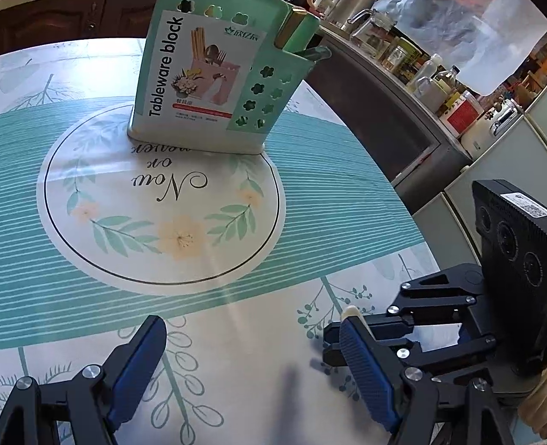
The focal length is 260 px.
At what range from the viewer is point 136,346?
78mm

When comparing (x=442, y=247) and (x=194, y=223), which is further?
(x=442, y=247)

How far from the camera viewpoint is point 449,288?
142 millimetres

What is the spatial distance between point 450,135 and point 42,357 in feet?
2.76

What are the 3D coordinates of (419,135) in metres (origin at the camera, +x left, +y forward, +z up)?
(-0.383, 0.576, 0.235)

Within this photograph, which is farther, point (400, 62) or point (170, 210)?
point (400, 62)

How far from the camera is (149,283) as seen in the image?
13.1 cm

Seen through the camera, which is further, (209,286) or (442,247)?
(442,247)

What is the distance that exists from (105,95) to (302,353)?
29.4 centimetres

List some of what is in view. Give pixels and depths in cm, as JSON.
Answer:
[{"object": "green tableware block", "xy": [216, 78], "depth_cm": 16.0}, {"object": "dark counter", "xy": [386, 104], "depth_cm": 64.2}]

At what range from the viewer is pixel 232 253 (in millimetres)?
169

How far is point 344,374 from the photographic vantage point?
154mm

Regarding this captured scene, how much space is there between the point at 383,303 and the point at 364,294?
0.03m

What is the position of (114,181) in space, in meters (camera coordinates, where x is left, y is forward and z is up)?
(0.110, 0.157, 0.032)

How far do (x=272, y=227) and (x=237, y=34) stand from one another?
143 millimetres

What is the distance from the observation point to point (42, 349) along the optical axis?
0.08 metres

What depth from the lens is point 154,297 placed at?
5.03 inches

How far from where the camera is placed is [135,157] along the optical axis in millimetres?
177
